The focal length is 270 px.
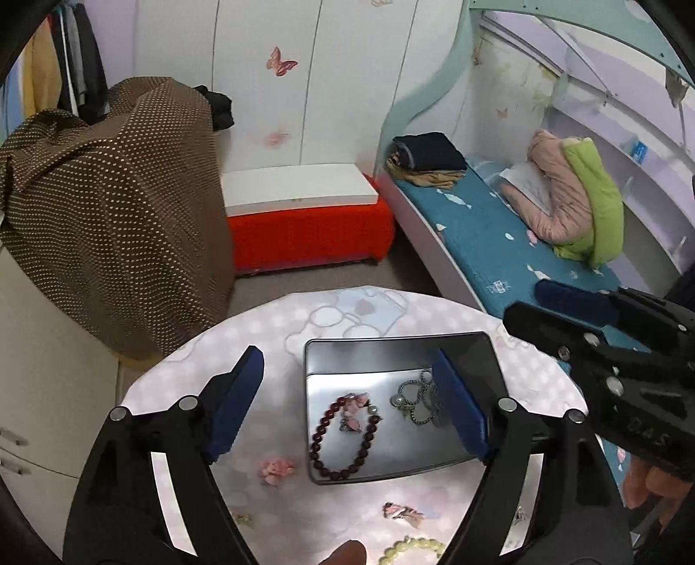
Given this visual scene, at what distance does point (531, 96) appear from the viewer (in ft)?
3.41

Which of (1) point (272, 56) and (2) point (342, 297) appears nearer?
(2) point (342, 297)

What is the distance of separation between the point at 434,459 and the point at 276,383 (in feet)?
0.50

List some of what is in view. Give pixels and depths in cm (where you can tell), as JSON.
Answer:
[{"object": "silver chain necklace", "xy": [419, 400]}, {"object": "shallow grey metal tray", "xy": [487, 348], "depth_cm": 18.9}, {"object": "dark red beaded bracelet", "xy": [343, 439]}, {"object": "pale yellow beaded bracelet", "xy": [411, 549]}, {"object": "small pink charm", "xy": [358, 400], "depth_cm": 20.4}]

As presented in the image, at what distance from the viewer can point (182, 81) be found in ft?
2.21

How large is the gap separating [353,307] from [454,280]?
64.3 centimetres

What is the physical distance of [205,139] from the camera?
58.9cm

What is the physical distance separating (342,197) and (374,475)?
0.96 metres

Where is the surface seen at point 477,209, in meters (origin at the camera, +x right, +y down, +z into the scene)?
(0.559, -0.303, 1.029)

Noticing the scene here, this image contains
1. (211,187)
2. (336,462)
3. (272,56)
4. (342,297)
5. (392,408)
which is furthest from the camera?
(272,56)

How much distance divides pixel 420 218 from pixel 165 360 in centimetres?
94.0

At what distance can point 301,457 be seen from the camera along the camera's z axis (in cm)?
17.3

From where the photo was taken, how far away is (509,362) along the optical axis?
25.1 centimetres

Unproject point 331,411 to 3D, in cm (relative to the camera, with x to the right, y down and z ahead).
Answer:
(-1.3, 10.6, 19.6)

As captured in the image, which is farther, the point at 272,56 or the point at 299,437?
the point at 272,56

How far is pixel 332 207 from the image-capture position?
100.9 cm

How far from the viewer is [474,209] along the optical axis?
1.02m

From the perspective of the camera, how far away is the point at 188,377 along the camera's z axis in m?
0.20
